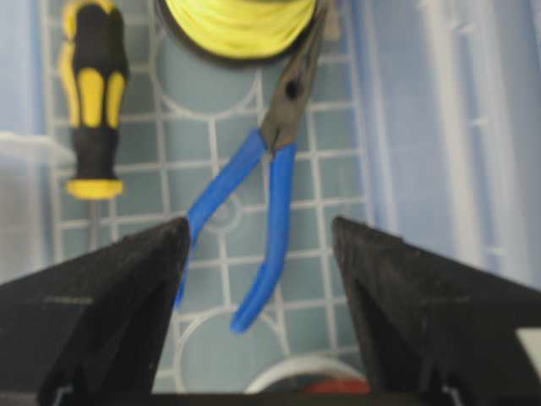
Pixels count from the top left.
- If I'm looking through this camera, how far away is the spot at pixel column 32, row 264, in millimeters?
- roughly 272 mm
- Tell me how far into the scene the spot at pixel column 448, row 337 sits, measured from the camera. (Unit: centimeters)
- roughly 8.0 cm
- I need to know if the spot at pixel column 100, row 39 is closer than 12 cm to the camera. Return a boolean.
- false
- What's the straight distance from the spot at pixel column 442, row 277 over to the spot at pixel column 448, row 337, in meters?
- roughly 0.022 m
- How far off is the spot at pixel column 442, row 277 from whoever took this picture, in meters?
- roughly 0.101 m
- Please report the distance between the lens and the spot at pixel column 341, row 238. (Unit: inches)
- roughly 5.6 in
